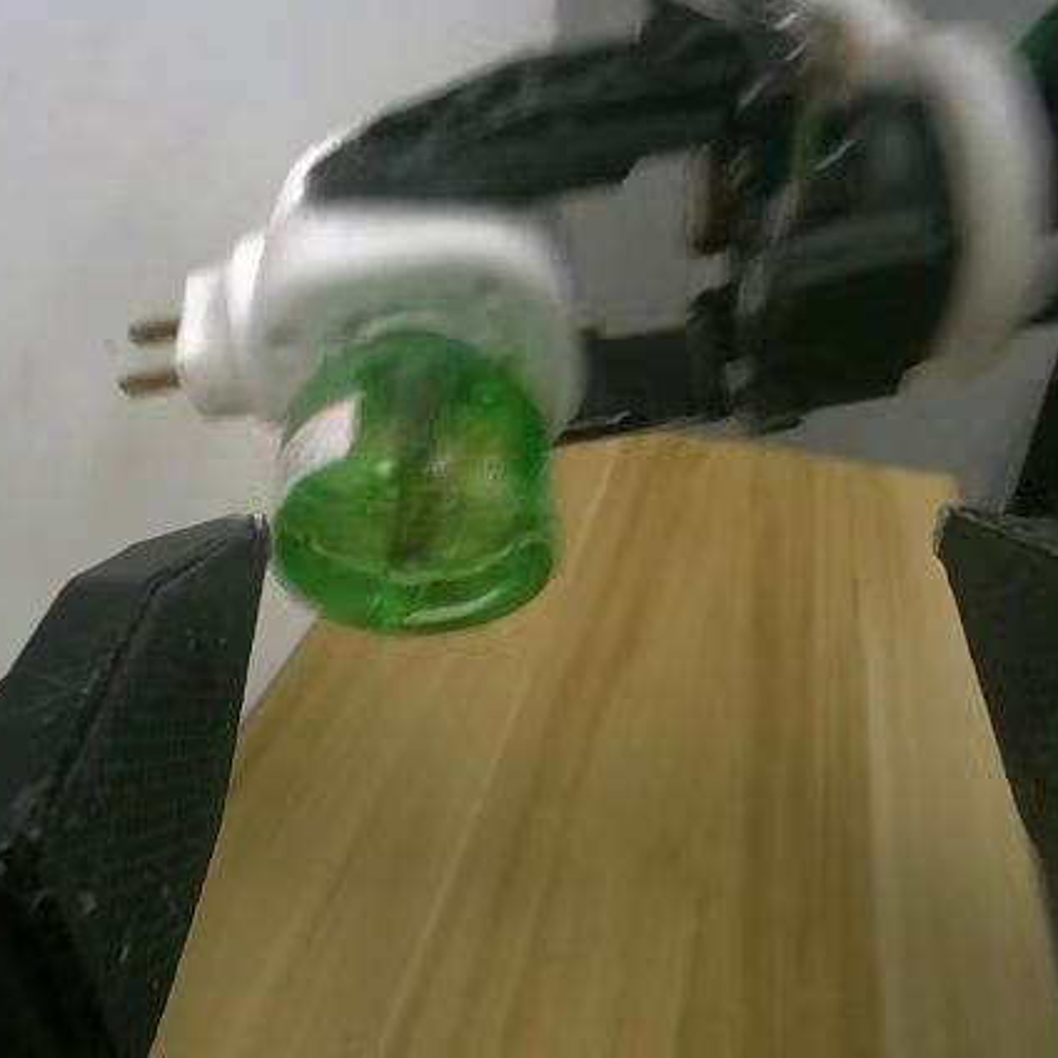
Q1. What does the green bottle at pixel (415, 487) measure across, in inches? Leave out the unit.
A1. 1.3

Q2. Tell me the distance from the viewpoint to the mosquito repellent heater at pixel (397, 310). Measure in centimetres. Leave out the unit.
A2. 13.2

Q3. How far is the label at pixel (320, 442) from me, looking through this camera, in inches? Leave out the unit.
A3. 4.8

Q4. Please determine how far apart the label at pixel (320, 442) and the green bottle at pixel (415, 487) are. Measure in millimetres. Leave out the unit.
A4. 13

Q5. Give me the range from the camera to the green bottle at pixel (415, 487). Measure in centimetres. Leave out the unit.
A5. 11.9

